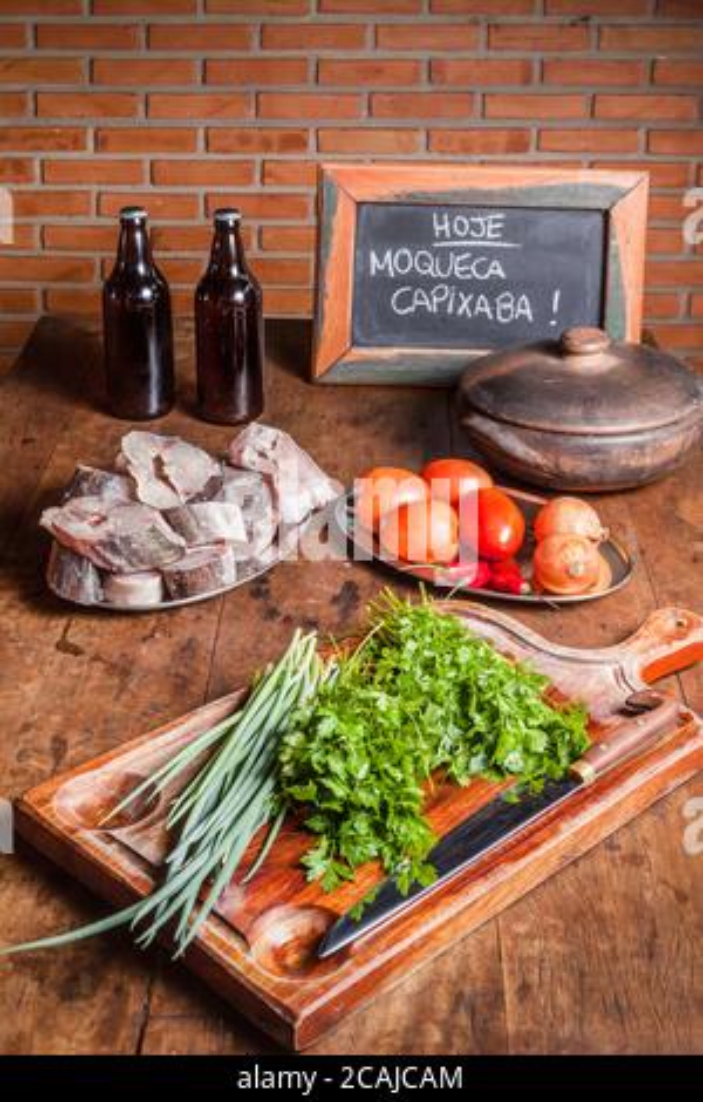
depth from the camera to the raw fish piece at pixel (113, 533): 6 ft
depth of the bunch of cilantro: 6 ft
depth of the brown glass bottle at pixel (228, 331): 8 ft
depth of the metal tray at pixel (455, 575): 7 ft
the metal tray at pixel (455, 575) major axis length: 1 ft
